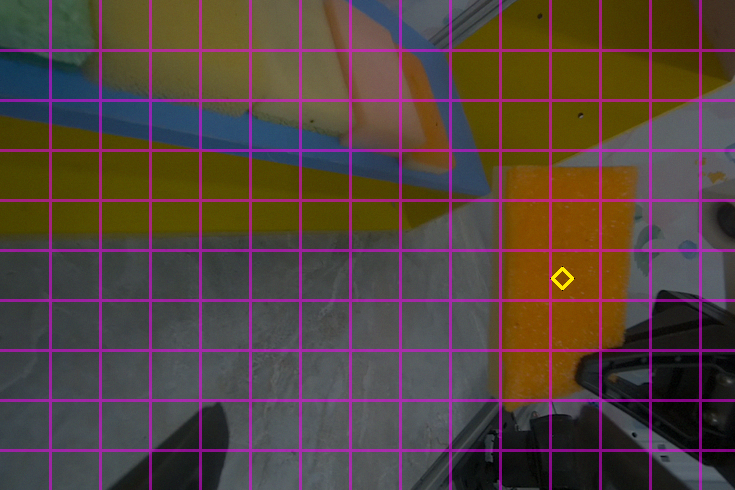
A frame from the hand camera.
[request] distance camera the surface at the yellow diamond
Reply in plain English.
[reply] The surface at the yellow diamond sits 18.2 cm from the camera.
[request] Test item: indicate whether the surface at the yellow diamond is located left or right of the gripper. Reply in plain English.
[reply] From the hand's current position, the surface at the yellow diamond is to the right.
